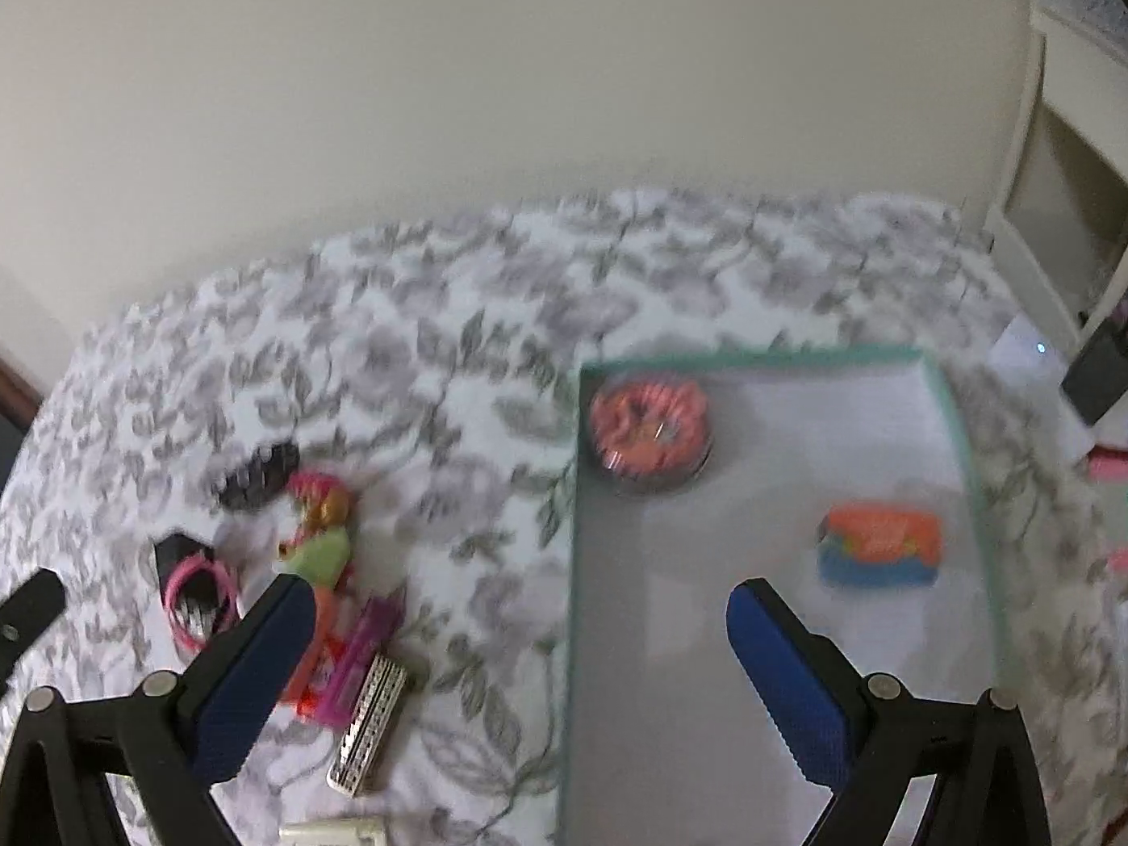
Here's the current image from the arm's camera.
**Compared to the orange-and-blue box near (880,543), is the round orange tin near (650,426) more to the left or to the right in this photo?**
left

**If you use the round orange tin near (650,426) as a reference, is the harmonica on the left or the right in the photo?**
left

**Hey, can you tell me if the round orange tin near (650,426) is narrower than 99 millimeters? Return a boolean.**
true

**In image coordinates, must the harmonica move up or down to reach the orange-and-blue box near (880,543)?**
up

